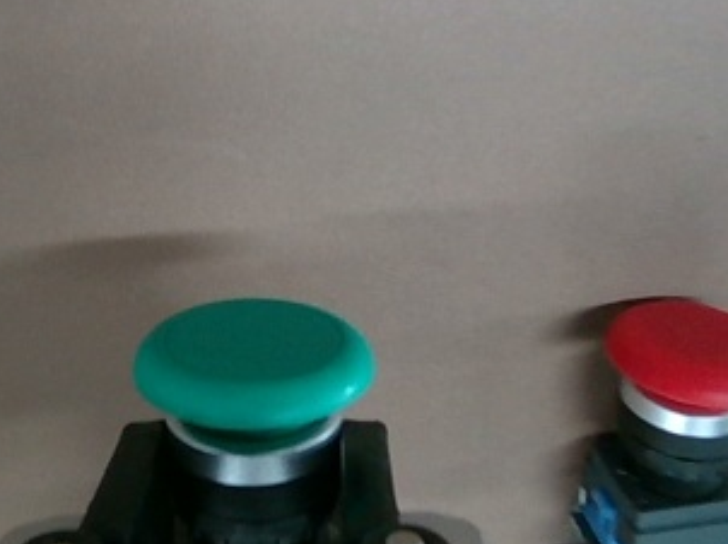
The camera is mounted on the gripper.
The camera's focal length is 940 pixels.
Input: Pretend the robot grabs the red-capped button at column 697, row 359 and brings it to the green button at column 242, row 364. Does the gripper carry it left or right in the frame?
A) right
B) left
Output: B
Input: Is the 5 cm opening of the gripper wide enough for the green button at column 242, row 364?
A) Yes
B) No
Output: A
